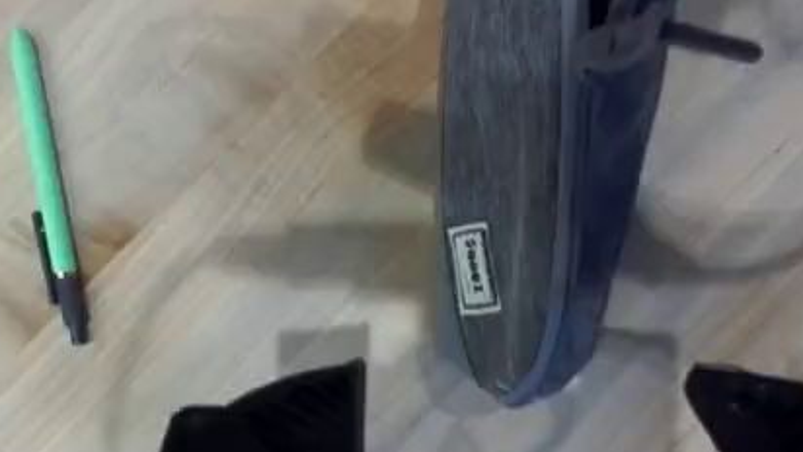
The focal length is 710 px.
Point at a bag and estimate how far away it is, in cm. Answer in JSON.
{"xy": [519, 162], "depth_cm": 25.0}
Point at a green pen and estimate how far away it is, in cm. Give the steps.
Position in the image: (43, 182)
Edge pixels: (15, 30), (76, 343)
Size in the image = sqrt((76 - 15)^2 + (343 - 30)^2) = 319 px
Real size ≈ 14.5 cm
Depth = focal length * real size / size in the image = 710 * 14.5 / 319 = 32.3 cm
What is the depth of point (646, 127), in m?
0.290
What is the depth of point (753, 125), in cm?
33.4
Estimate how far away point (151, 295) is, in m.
0.330
